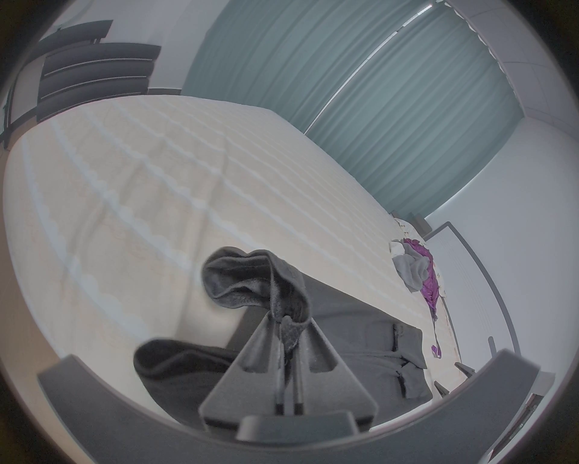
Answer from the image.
Find the depth of the spot at <192, 303>.
a: 24.6 cm
b: 6.2 cm
c: 12.3 cm
c: 12.3 cm

What is the distance between the camera and the spot at <360, 108>?
a: 112.1 cm
b: 53.5 cm
c: 235.2 cm
a: 112.1 cm

I want the depth gap: how far behind the spot at <148, 270> is the spot at <363, 169>?
a: 134.1 cm
b: 72.2 cm
a: 134.1 cm

I want to know how far the spot at <347, 181> is from the spot at <385, 273>.
a: 31.6 cm
b: 64.5 cm
c: 267.8 cm
d: 131.4 cm
b: 64.5 cm

Camera distance of the spot at <385, 273>?
a: 62.5 cm
b: 131.8 cm
c: 90.8 cm
d: 43.1 cm
d: 43.1 cm

If you measured straight from the spot at <363, 169> to the spot at <205, 103> with a ruler, what would you get?
a: 1400.2 cm
b: 315.0 cm
c: 664.1 cm
d: 149.4 cm
d: 149.4 cm

Between the spot at <347, 181> and the spot at <205, 103>, which is nearer the lens?
a: the spot at <205, 103>
b: the spot at <347, 181>
a: the spot at <205, 103>

